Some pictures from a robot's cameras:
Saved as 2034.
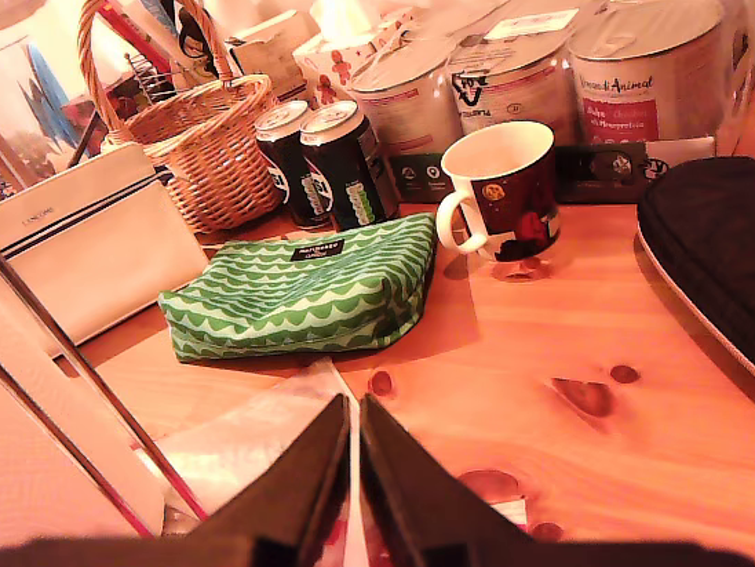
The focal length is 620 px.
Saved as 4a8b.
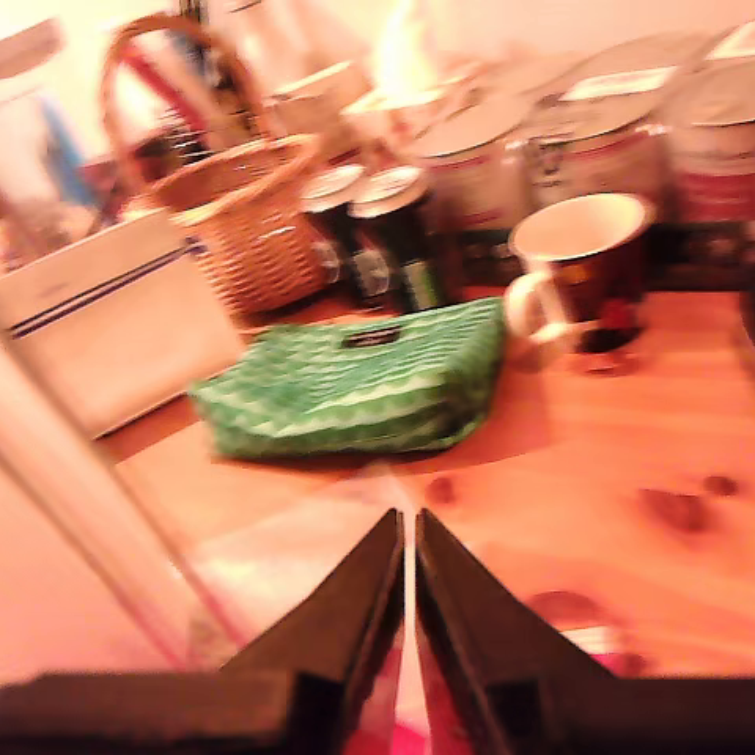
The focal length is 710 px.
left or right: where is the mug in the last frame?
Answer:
right
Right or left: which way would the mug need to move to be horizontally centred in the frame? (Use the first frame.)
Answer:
left
